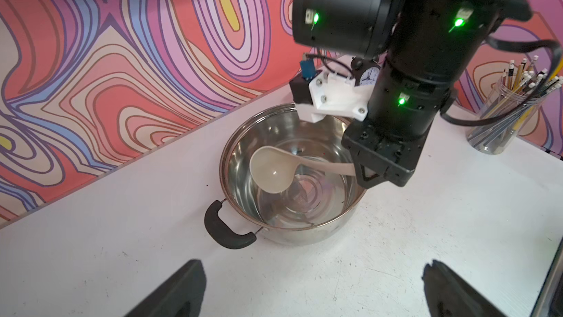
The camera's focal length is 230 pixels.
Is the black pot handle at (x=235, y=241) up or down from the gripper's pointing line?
down
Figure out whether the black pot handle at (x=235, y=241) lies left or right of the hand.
left
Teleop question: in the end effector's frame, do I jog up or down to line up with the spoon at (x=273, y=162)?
down
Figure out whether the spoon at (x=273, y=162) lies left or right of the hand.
left
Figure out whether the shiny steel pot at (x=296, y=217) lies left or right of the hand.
left
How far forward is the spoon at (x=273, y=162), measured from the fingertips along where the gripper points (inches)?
11.4 in
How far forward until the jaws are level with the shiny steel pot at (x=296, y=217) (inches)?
10.8 in
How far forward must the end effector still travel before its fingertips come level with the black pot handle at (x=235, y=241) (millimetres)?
149 mm
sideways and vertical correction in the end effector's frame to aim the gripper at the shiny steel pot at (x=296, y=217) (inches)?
1.4 in left / 9.0 in down
